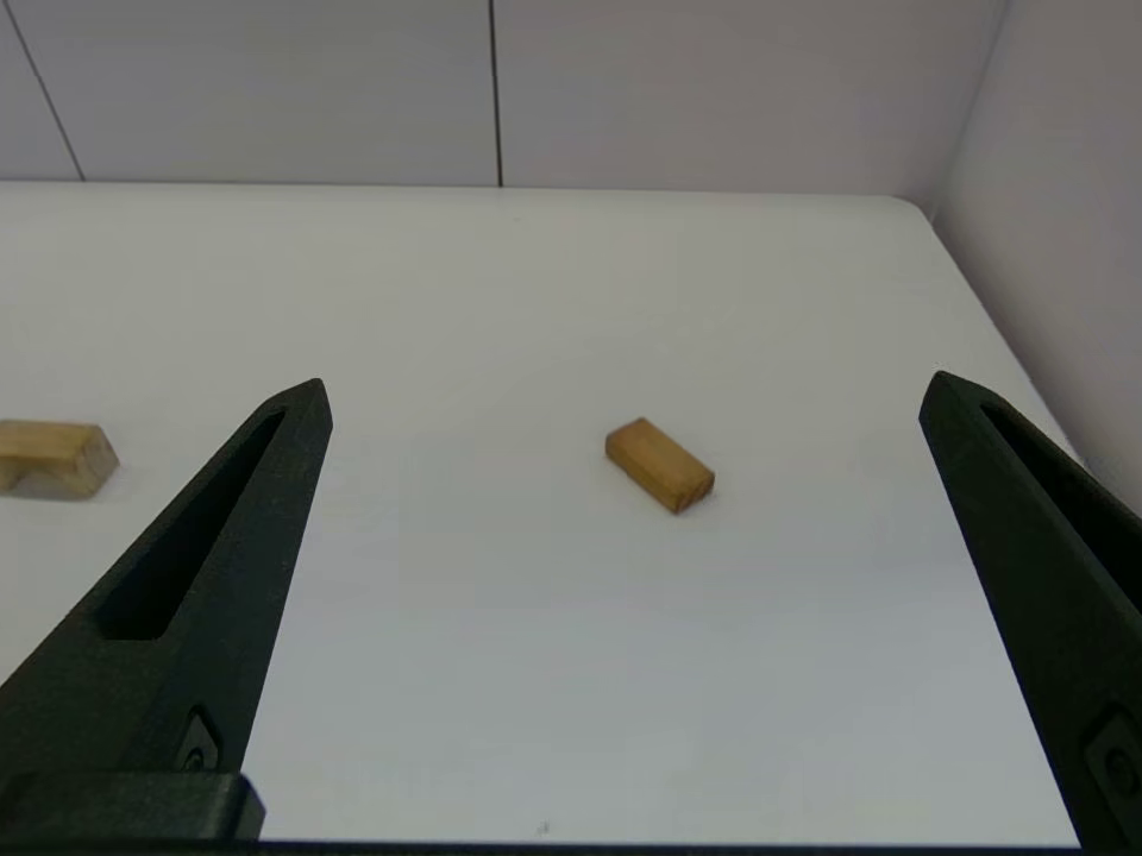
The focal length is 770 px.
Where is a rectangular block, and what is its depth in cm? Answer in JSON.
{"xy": [659, 466], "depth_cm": 40.9}
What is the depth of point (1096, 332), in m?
0.457
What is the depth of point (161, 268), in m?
0.599
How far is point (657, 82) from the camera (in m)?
0.610
